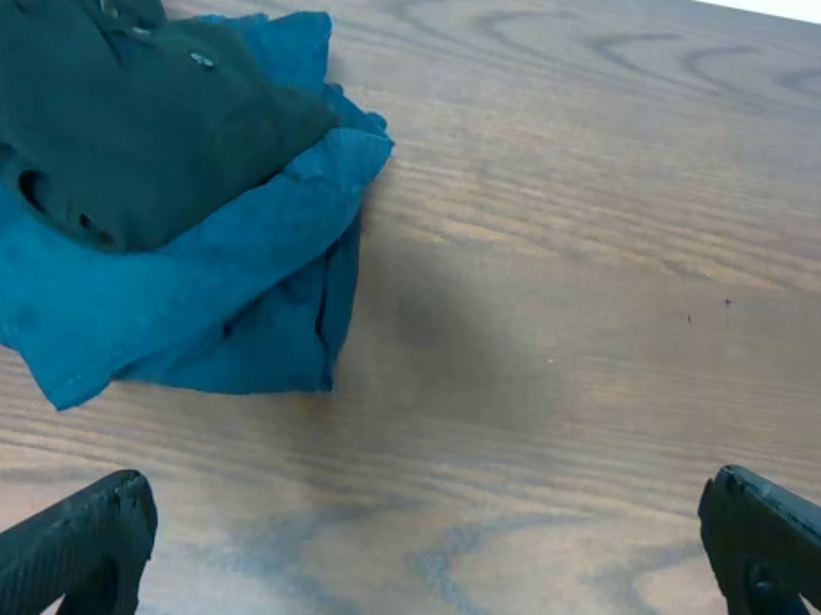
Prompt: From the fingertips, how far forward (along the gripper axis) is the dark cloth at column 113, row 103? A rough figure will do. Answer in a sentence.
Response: The remaining forward travel before the fingers are even with the dark cloth at column 113, row 103 is 22 cm.

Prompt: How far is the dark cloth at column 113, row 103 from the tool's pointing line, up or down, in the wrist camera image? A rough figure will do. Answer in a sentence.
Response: To bring the jaws onto the dark cloth at column 113, row 103 vertically in the wrist view, the gripper should travel 3 cm up.

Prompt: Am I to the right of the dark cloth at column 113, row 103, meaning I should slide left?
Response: Yes

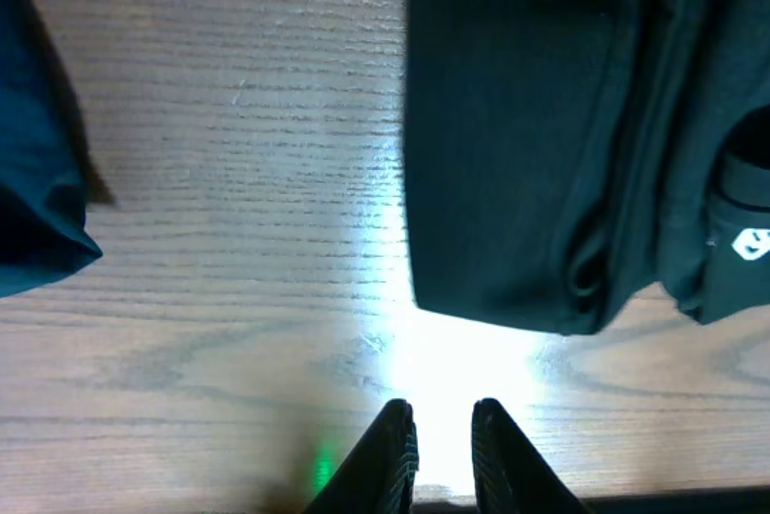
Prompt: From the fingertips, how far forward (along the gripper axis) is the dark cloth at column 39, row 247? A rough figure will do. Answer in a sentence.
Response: The remaining forward travel before the fingers are even with the dark cloth at column 39, row 247 is 5 cm.

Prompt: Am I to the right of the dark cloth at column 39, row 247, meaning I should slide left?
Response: Yes

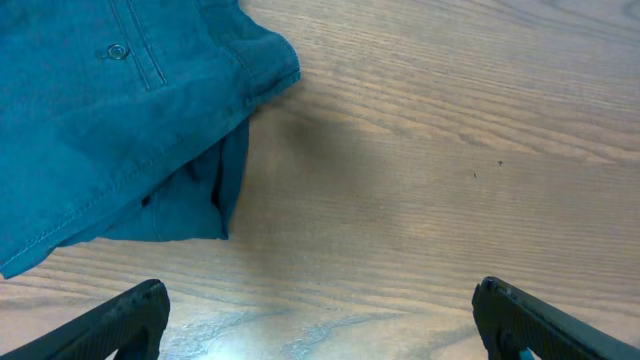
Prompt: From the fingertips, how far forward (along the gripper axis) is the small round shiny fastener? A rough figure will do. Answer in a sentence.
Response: The remaining forward travel before the fingers are even with the small round shiny fastener is 20 cm.

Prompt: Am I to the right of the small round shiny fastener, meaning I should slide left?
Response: Yes

